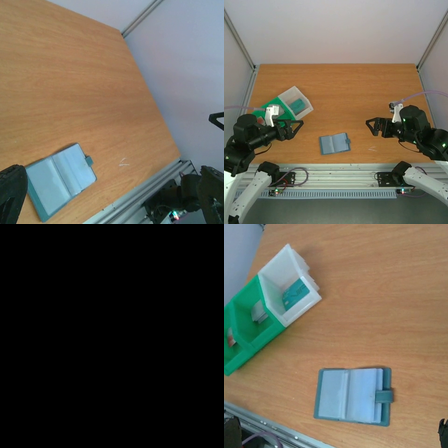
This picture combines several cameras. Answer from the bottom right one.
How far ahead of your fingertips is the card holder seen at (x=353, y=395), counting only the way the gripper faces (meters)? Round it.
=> 0.26 m
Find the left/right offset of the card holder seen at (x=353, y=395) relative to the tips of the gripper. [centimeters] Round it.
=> 3 cm right
